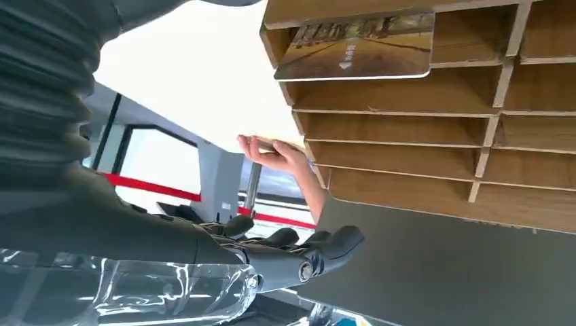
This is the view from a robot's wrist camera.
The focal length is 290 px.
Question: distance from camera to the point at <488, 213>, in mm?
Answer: approximately 183 mm

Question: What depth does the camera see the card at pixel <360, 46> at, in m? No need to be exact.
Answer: approximately 0.11 m

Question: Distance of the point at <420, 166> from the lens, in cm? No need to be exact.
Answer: approximately 18 cm

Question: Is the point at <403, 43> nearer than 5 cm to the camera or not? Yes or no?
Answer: no

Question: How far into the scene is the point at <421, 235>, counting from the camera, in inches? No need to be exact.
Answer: approximately 11 in

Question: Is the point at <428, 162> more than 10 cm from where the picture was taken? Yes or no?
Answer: yes

